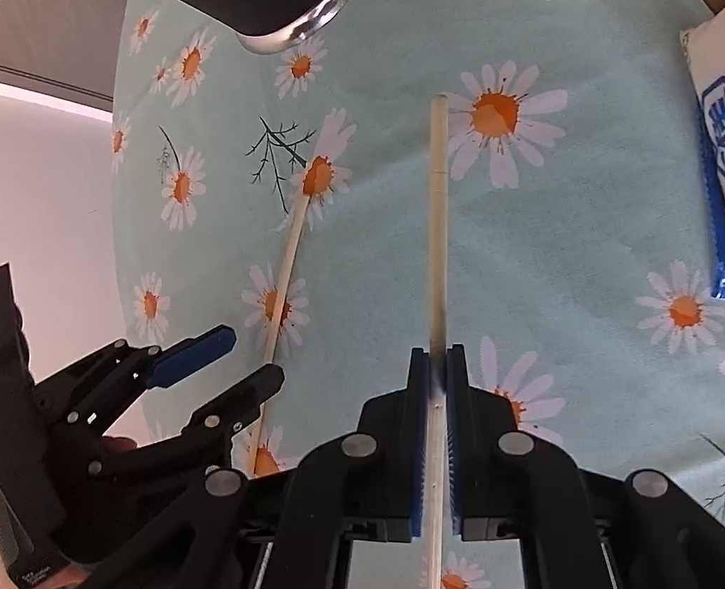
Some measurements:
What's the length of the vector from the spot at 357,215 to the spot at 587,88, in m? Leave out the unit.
0.125
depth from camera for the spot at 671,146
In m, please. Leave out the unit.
0.133
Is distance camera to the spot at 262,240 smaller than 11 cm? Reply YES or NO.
NO
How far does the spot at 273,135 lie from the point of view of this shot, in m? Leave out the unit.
0.247
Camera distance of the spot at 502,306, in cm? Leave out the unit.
17.6
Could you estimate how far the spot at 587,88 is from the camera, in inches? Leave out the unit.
5.9
